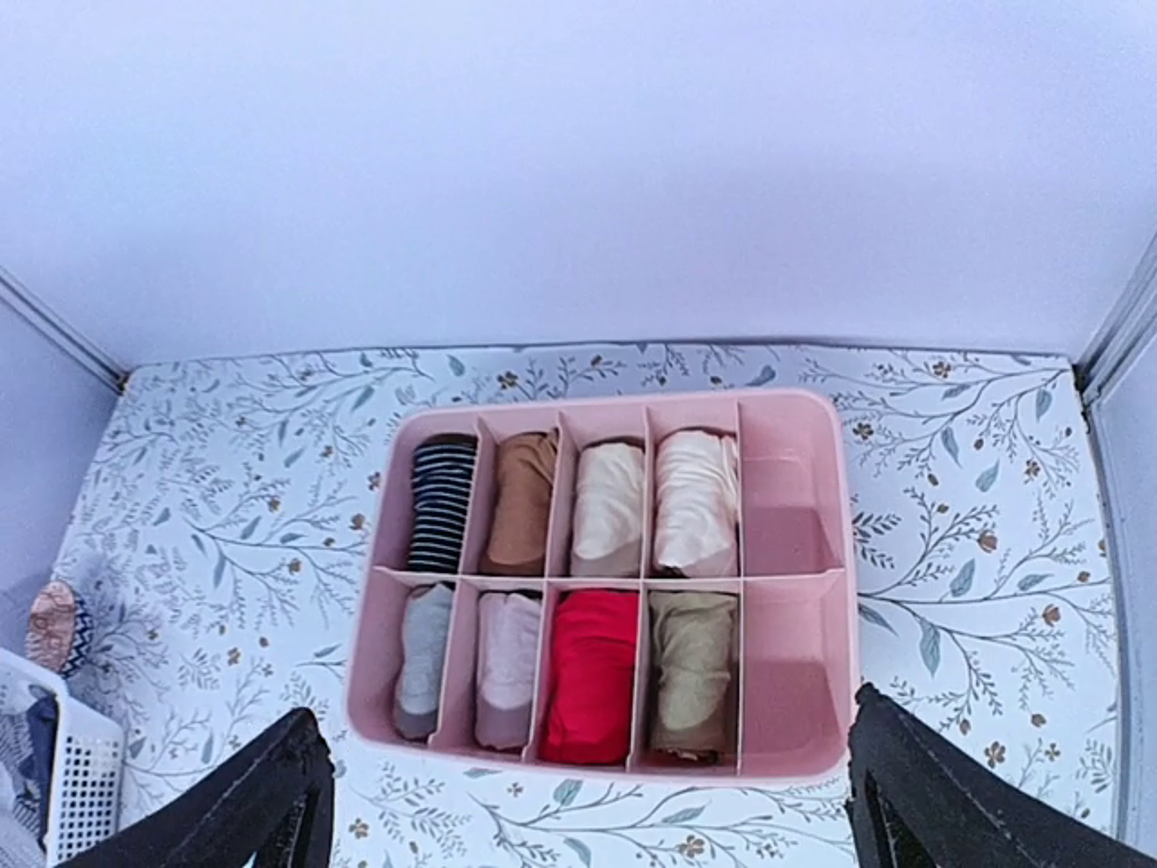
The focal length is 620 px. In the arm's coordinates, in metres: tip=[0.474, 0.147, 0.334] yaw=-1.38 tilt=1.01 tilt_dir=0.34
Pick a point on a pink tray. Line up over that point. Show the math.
Pink tray: pixel (798, 660)
Going straight down, the gripper lands at: (700, 760)
Error right in the image ≈ 0.065 m
Error up in the image ≈ 0.059 m
Image right, in the arm's axes = (cos(yaw), sin(yaw)) = (cos(-1.38), sin(-1.38)) = (0.190, -0.982)
Image up, in the arm's axes = (-sin(yaw), cos(yaw)) = (0.982, 0.190)
Move = error right · image right + error up · image up = 0.065 · (0.190, -0.982) + 0.059 · (0.982, 0.190) = (0.070, -0.053) m
Goal = tip + move = (0.474, 0.147) + (0.070, -0.053) = (0.544, 0.094) m
Length of the move = √(0.070² + (-0.053)²) = 0.088 m
Lined up before moving (within 0.02 m)? 0.088 ≥ 0.02, so no
